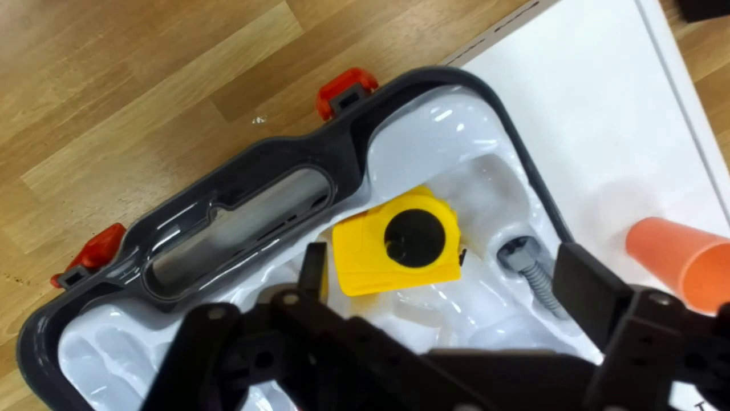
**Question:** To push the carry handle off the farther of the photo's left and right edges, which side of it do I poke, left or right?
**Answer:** left

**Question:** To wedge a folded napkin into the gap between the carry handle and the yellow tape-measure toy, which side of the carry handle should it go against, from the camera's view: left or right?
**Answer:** right

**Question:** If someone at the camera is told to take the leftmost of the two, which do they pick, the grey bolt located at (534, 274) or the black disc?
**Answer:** the black disc

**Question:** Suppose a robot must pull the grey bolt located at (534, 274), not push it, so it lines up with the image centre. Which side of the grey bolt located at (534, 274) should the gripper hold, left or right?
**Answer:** left

